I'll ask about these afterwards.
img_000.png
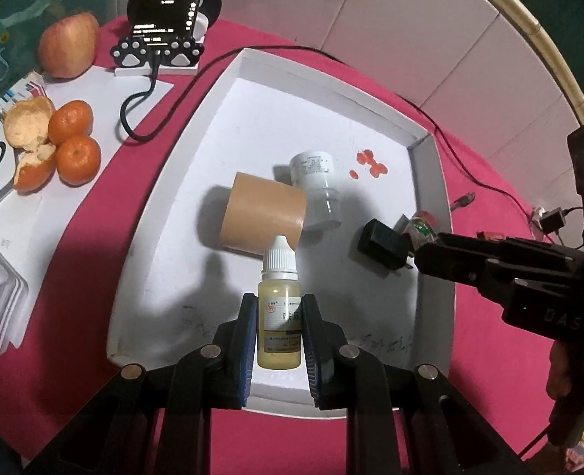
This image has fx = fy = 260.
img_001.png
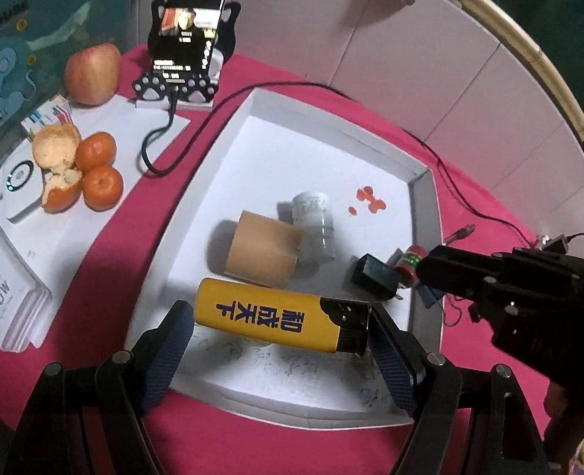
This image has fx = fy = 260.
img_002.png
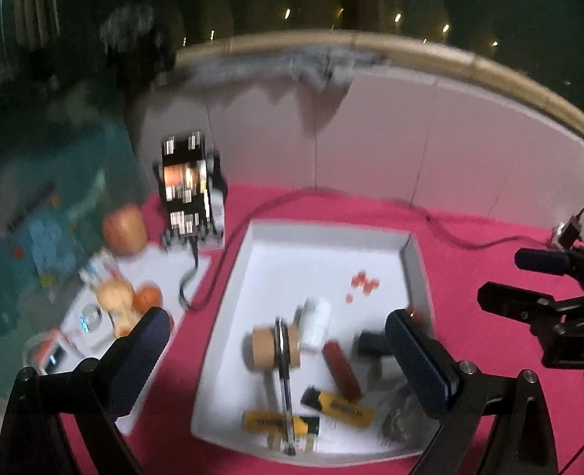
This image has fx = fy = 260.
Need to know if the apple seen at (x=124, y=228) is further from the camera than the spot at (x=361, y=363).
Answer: yes
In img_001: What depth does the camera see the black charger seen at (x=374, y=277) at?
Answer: approx. 0.231 m
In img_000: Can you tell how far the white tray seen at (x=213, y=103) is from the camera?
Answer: approx. 0.204 m
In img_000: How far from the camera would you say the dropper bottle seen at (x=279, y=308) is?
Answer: approx. 0.109 m
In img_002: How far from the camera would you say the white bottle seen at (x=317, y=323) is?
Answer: approx. 0.282 m
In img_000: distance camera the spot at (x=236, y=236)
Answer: approx. 0.158 m
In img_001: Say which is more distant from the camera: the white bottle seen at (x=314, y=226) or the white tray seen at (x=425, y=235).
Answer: the white tray
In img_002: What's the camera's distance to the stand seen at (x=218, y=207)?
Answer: approx. 0.436 m
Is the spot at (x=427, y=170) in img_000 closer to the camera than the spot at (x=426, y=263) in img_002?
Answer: yes
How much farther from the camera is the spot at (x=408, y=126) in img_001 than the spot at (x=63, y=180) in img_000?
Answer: 0.250 m
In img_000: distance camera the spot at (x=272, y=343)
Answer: approx. 0.106 m
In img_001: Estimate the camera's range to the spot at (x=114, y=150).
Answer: approx. 0.204 m
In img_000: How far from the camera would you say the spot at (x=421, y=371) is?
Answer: approx. 0.067 m
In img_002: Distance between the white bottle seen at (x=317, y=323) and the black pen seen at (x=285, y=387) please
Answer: approx. 0.082 m
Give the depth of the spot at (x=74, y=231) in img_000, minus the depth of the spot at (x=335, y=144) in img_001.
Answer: -0.167 m
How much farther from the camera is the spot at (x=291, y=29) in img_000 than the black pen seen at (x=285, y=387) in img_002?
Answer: 0.081 m
